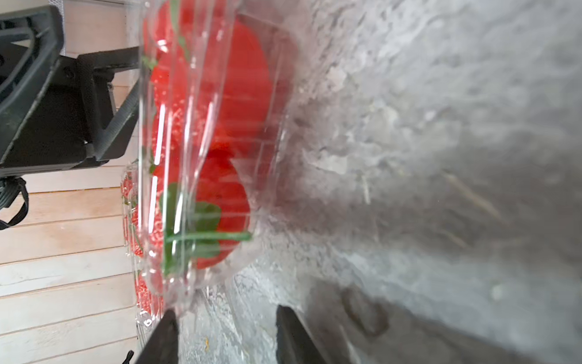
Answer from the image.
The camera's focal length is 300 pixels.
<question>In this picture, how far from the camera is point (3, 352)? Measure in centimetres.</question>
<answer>55.8 centimetres, roughly.</answer>
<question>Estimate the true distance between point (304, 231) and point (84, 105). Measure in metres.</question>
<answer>approx 0.154 metres</answer>
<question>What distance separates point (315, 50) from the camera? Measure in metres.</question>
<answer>It's 0.089 metres away.</answer>
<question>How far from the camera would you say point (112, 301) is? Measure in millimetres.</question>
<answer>It's roughly 671 millimetres from the lens.</answer>
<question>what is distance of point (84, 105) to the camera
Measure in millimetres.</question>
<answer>I'd estimate 158 millimetres.</answer>
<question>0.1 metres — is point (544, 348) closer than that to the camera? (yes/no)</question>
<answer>Yes.</answer>
